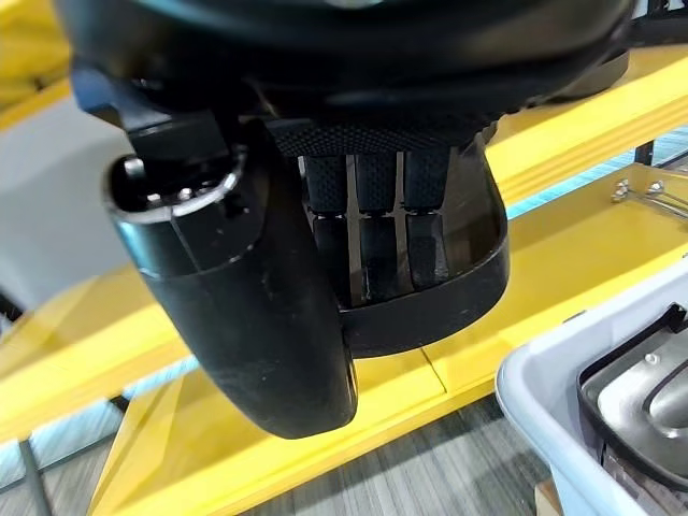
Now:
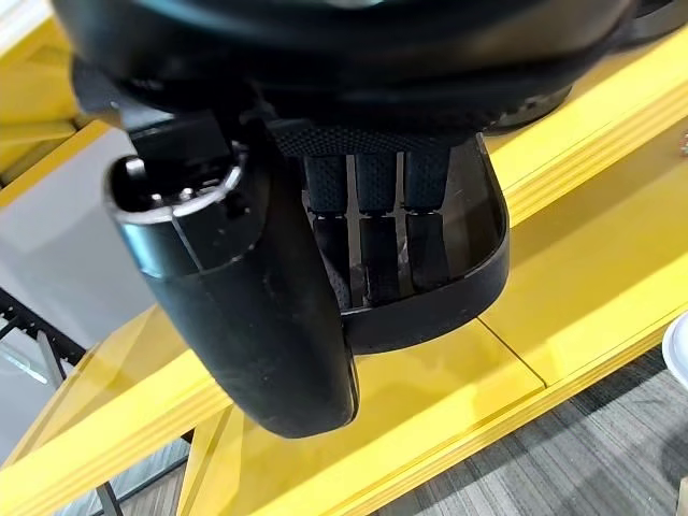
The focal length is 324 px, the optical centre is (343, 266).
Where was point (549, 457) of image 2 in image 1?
[448, 456]
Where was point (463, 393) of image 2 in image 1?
[381, 393]
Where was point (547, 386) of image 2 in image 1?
[447, 392]
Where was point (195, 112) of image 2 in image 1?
on the gripper
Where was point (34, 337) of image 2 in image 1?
out of view
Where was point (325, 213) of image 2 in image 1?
moved
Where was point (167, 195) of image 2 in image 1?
on the gripper
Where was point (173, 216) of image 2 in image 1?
on the gripper
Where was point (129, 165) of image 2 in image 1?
on the gripper
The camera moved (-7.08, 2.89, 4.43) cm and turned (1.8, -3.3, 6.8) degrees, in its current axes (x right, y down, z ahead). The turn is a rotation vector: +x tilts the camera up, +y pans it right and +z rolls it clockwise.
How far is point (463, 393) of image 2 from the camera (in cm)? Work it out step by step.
Match in image 1: (381, 393)
Lens distortion: small
Corrected for the turn = (381, 393) rotated by (-1.8, 3.3, -6.8) degrees = (416, 400)
Shift in x = 416 - 463 = -47 px
Pixels from centre = 416 - 343 = 73 px
Depth = (focal length * move right - pixels from centre * move ahead) / shift = (324 * (-7.08) - 73 * 4.43) / (-47) = (-2293.92 - 323.39) / (-47) = -2617.31 / (-47) = 55.7 cm
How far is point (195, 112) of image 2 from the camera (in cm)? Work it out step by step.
Match in image 1: it moves with the camera, so can't triangulate
Estimated depth ≈ 5.1 cm
